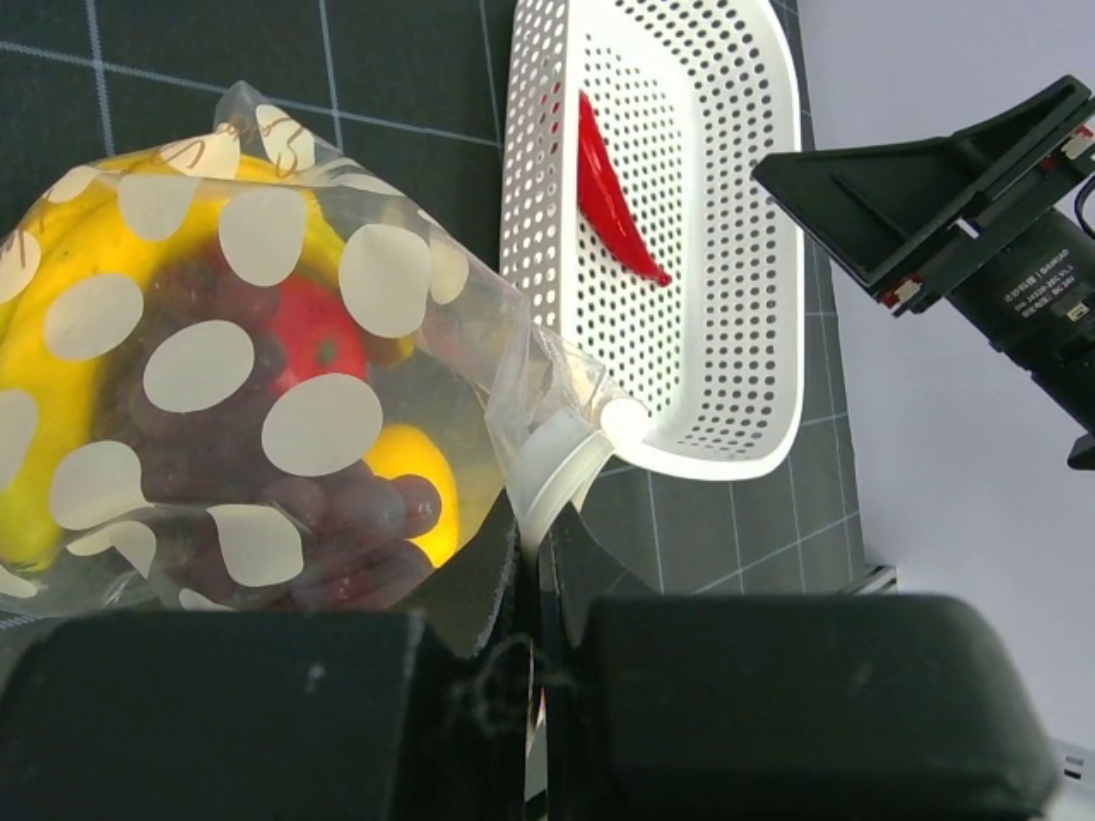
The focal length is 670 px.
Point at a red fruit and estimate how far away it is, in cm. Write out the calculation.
Location: (313, 325)
Opposite edges: (302, 275), (320, 373)
Span in pixels = sqrt((320 - 302)^2 + (373 - 275)^2) = 100 px
True span ≈ 2.9 cm
Distance from the camera = focal length * true span / span in pixels = 670 * 2.9 / 100 = 19.4 cm
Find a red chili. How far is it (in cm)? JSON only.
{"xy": [603, 204], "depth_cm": 43.8}
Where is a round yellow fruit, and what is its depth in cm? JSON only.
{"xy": [404, 452], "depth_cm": 18.4}
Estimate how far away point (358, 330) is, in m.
0.19
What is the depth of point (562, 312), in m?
0.32
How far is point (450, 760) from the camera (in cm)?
4.7
